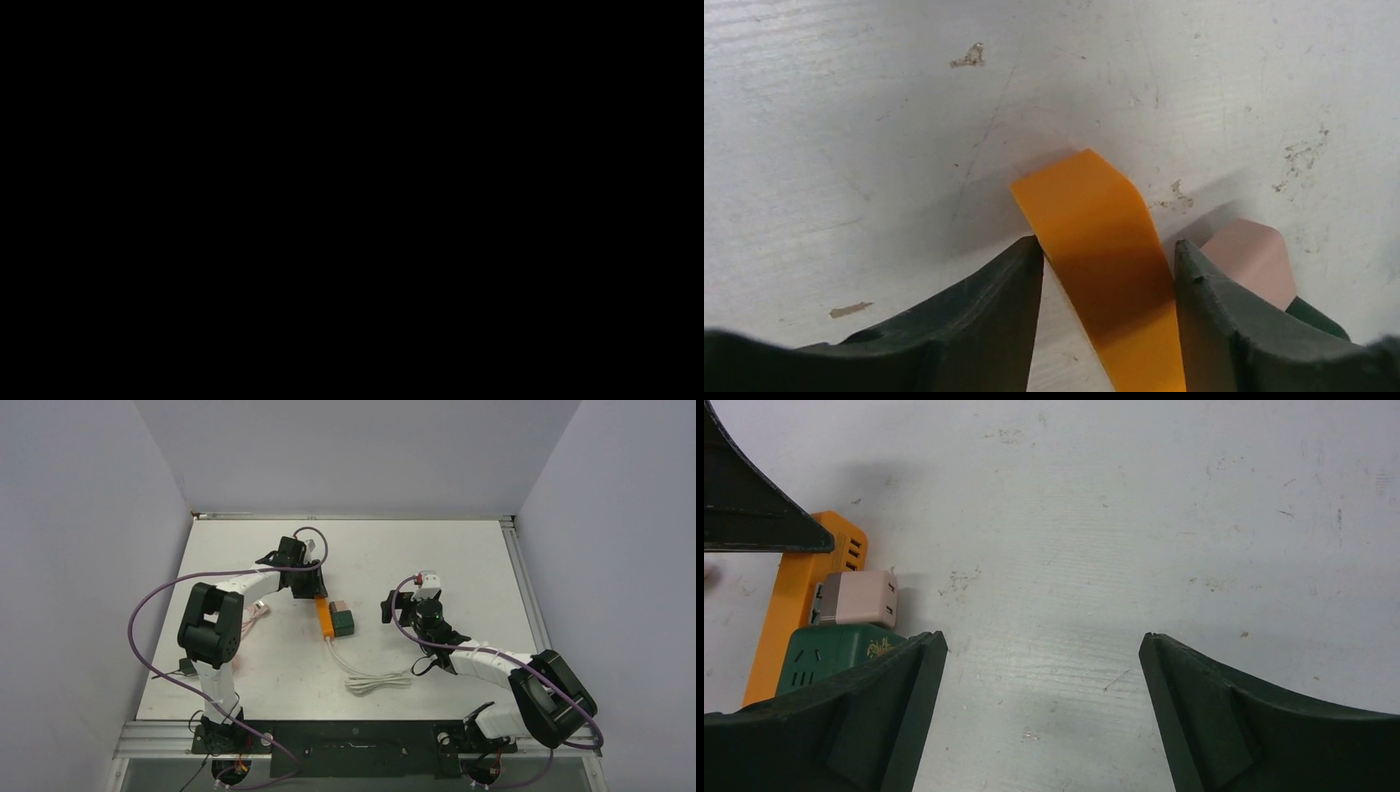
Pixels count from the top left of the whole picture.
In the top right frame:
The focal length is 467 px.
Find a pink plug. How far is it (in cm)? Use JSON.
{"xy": [1249, 253], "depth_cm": 17.1}
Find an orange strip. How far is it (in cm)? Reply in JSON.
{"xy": [1104, 242], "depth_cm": 12.9}
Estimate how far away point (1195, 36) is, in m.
0.171
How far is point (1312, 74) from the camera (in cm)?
20.1
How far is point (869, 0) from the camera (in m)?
0.126
